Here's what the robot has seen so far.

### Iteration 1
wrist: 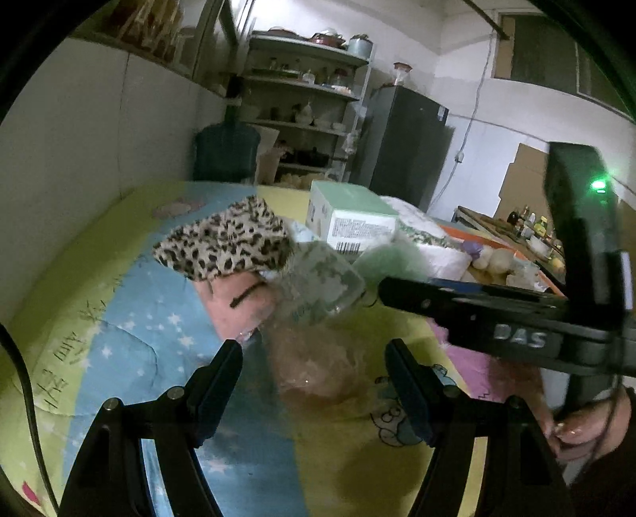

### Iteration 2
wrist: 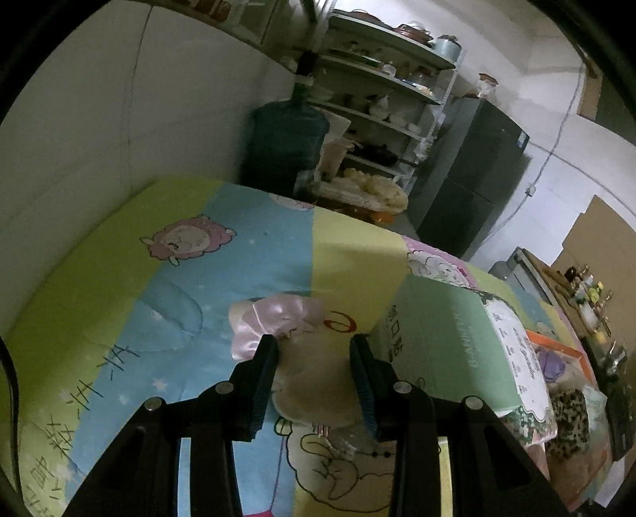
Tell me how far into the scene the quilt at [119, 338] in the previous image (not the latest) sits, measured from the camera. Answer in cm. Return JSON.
{"result_cm": 11.8}

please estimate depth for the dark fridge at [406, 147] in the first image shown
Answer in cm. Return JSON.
{"result_cm": 171.0}

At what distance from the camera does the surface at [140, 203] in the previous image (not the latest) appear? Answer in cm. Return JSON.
{"result_cm": 28.3}

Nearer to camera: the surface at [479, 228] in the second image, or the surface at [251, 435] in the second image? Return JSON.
{"result": "surface at [251, 435] in the second image"}

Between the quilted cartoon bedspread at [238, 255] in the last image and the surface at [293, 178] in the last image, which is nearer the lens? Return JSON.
{"result": "quilted cartoon bedspread at [238, 255] in the last image"}

